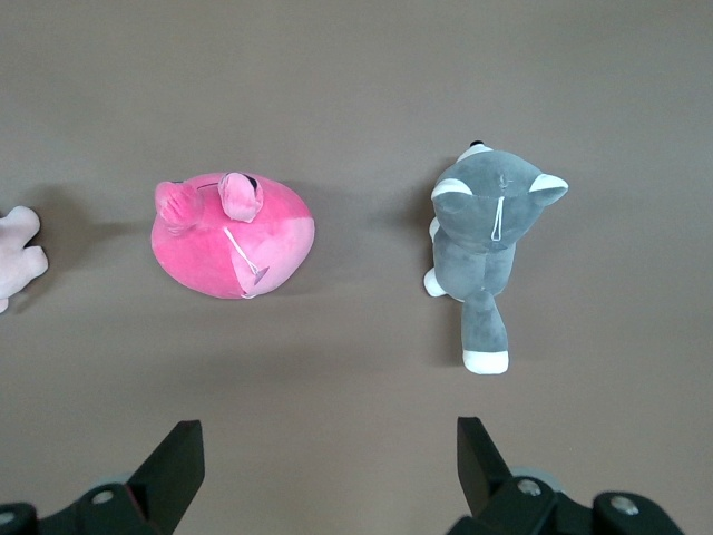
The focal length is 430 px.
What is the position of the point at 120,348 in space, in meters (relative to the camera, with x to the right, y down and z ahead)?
(-0.340, 0.112, 0.610)

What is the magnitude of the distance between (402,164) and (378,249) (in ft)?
0.398

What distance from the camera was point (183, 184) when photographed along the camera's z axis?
419 mm

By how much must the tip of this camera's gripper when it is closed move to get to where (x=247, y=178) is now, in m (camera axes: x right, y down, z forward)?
(-0.099, -0.149, 0.260)

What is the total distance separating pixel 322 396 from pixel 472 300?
0.258 metres

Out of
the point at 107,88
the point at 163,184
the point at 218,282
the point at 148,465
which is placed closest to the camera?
the point at 148,465

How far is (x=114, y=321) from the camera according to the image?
0.607 meters

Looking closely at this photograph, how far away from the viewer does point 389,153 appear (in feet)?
1.946

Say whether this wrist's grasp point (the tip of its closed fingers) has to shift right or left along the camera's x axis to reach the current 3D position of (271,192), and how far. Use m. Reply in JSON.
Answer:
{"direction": "left", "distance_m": 0.087}

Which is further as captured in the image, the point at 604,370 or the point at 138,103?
the point at 604,370

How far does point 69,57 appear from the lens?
57.7 cm

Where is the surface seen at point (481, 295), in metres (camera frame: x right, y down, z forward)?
(0.148, 0.032, 0.520)

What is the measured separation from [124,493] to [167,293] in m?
0.542

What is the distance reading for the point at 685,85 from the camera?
1.937 feet

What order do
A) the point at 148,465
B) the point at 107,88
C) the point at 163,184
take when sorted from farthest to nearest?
the point at 107,88, the point at 163,184, the point at 148,465

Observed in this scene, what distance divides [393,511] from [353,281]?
348mm

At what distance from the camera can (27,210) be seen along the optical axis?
577 mm

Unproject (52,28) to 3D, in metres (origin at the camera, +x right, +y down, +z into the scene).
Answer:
(-0.411, -0.323, 0.574)

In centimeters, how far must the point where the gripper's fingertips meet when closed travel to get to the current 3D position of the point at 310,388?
47.2

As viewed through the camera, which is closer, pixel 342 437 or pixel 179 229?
pixel 179 229

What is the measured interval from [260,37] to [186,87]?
0.121 m

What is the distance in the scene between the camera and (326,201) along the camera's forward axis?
597mm

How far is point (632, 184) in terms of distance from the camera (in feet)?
1.971

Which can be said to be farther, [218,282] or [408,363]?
[408,363]

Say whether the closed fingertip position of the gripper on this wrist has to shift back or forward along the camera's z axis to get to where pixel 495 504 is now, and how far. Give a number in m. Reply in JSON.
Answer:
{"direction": "back", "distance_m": 0.063}

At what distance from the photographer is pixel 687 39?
23.06 inches

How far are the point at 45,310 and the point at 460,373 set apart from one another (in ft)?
1.961
